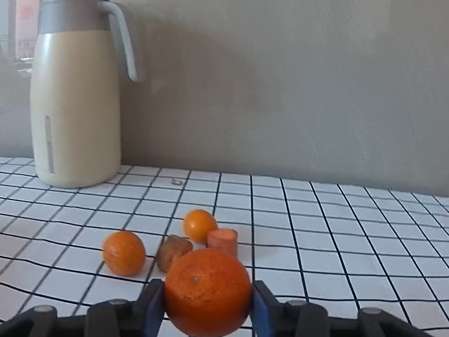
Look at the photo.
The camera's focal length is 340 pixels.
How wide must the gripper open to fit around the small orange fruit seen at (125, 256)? approximately 0.039 meters
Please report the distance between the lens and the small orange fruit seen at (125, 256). approximately 0.291 meters
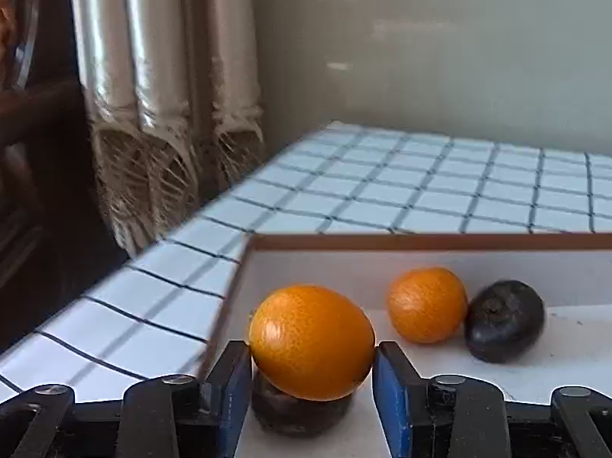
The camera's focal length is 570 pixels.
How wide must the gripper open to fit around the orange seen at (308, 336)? approximately 0.033 meters
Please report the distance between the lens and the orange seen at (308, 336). approximately 0.143 meters
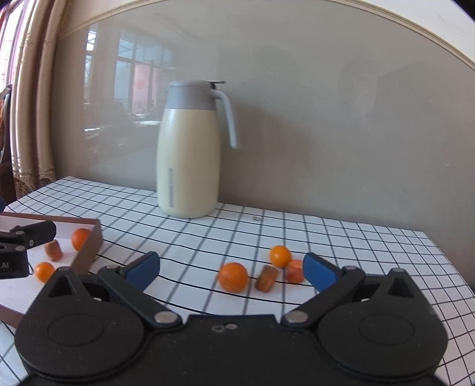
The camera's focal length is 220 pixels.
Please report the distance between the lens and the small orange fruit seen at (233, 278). approximately 0.266 meters
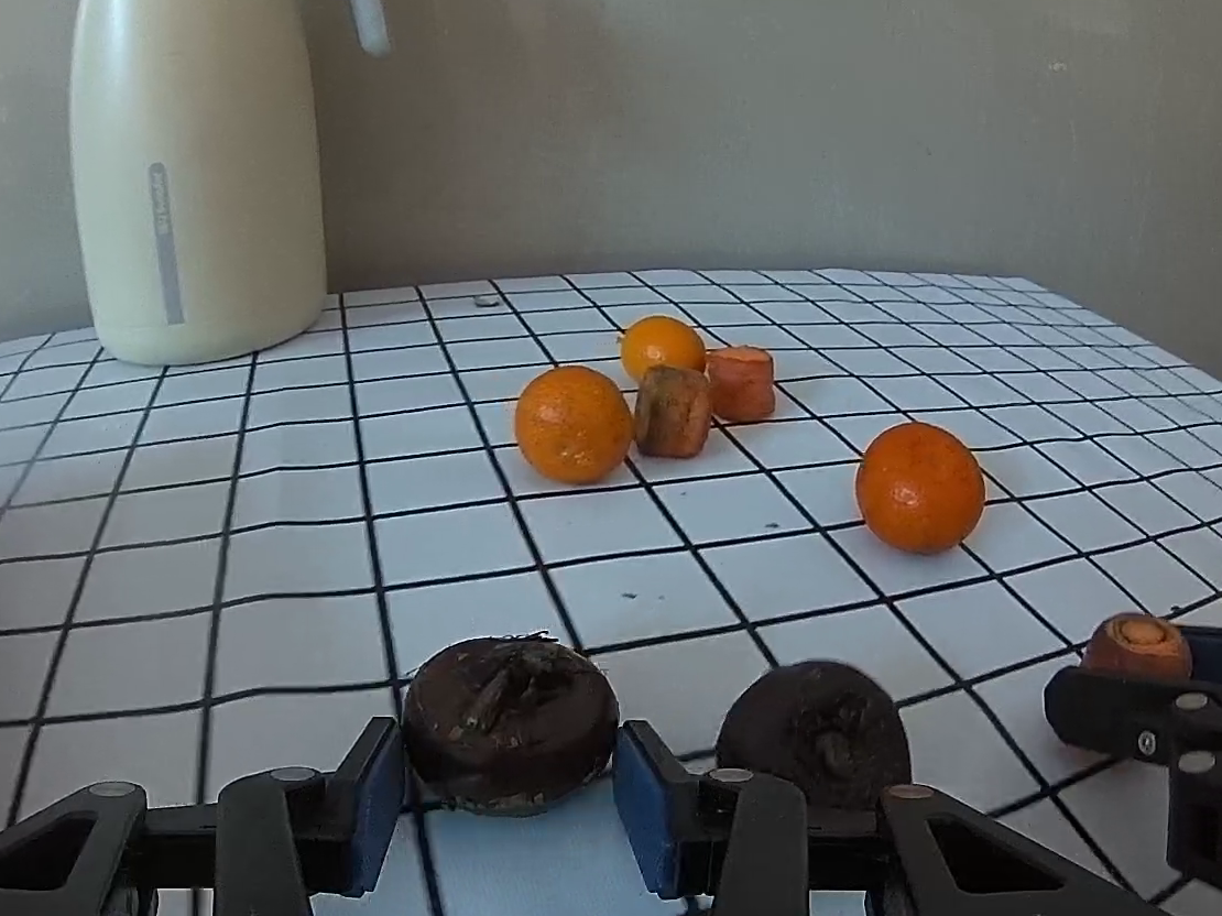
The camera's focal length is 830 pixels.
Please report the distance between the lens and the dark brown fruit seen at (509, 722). approximately 0.143 meters
